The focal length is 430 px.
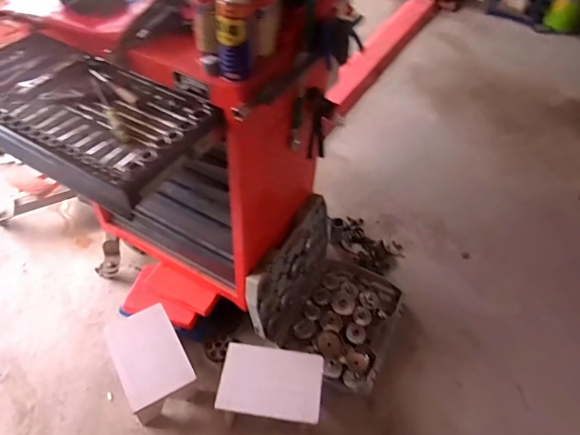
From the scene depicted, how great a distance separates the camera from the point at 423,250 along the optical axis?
79.40 inches

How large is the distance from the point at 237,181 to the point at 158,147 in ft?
0.874

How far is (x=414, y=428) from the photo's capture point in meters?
1.441

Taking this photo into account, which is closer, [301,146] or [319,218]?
[301,146]

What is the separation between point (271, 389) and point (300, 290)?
0.435 metres

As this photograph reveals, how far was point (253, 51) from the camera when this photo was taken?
0.842 meters

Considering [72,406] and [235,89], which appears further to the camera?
[72,406]

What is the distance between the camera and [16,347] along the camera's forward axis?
1.550 metres

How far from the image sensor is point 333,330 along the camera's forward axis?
163.0cm

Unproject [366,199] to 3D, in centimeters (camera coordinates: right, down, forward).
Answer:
(40.8, -9.8, 228.3)

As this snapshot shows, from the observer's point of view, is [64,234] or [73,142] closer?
[73,142]

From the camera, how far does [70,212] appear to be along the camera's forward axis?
1.971m

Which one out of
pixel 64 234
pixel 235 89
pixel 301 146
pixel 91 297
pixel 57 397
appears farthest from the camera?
pixel 64 234

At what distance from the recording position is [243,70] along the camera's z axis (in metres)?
0.857

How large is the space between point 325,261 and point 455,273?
2.252ft

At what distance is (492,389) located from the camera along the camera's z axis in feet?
5.118

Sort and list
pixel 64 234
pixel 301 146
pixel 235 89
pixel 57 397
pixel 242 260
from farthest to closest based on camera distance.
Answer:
pixel 64 234 → pixel 57 397 → pixel 242 260 → pixel 301 146 → pixel 235 89

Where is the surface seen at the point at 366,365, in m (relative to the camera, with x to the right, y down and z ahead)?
(0.277, 0.538, 1.561)

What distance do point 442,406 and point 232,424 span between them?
0.726 metres

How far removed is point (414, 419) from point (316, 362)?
0.427 m

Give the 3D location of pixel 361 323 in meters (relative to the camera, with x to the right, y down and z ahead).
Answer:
(0.281, 0.416, 1.693)

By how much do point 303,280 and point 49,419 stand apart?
974mm

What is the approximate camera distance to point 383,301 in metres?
1.745
